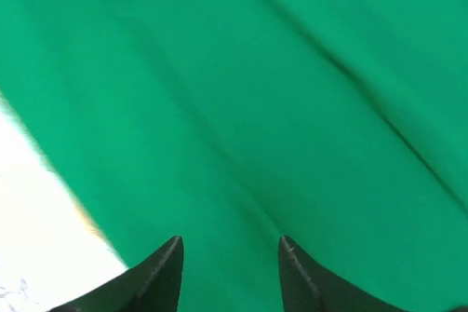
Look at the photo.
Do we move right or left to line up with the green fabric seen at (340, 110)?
Right, judging by the image.
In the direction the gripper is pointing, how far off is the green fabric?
Estimated 9.4 centimetres.
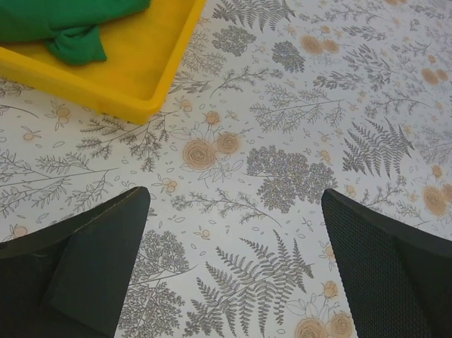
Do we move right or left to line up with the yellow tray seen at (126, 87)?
Left, judging by the image.
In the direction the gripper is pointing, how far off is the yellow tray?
Estimated 21.3 centimetres.
